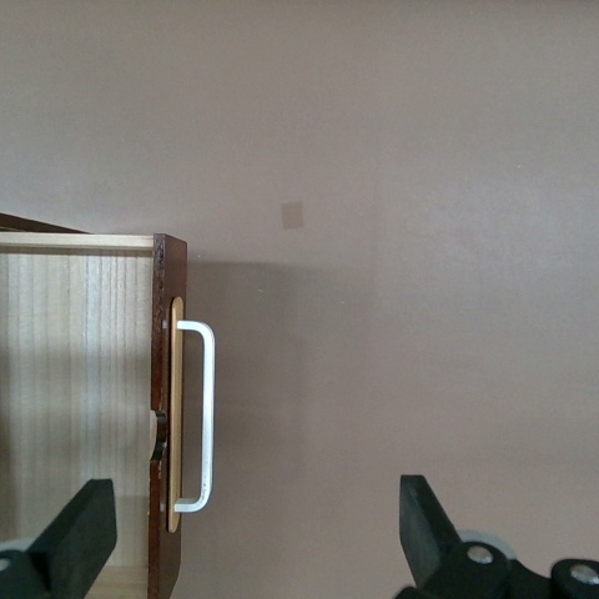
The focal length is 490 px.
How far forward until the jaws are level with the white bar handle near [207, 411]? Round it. 25 centimeters
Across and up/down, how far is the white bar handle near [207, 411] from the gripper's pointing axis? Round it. left: 6 centimeters, down: 8 centimeters
